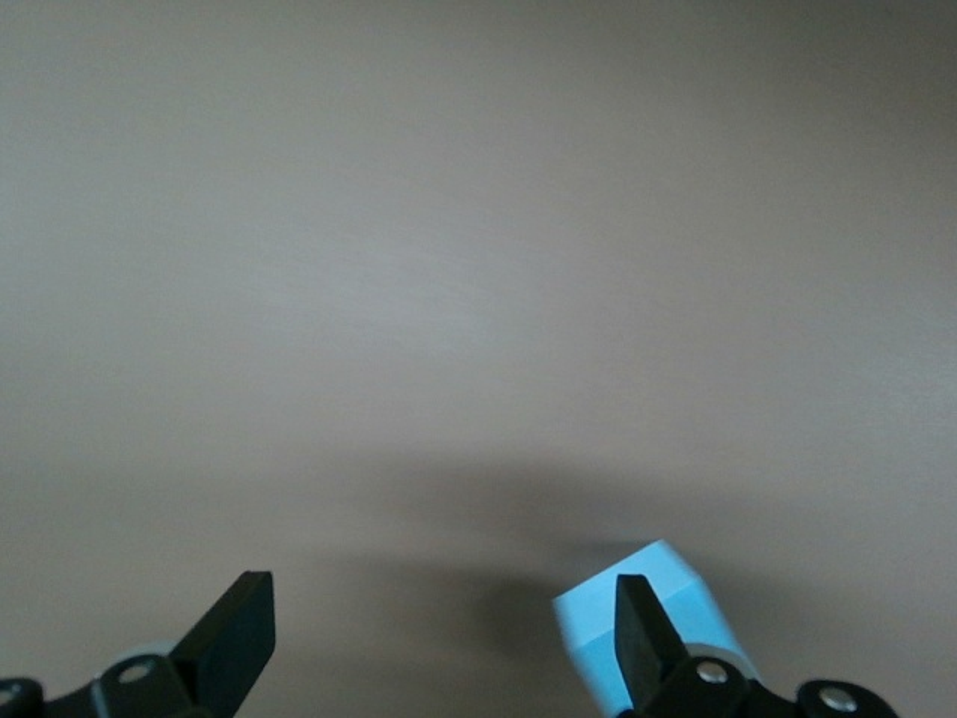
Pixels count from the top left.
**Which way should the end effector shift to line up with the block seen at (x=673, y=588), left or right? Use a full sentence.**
To reach the block seen at (x=673, y=588), the hand has to go right.

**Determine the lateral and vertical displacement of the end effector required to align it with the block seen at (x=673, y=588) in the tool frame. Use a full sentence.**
To center the block seen at (x=673, y=588) on the tool axis, the gripper moves 101 millimetres to the right and 54 millimetres down.

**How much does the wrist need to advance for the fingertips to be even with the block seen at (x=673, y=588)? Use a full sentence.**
The approach-axis offset between the TCP and the block seen at (x=673, y=588) is 107 millimetres.

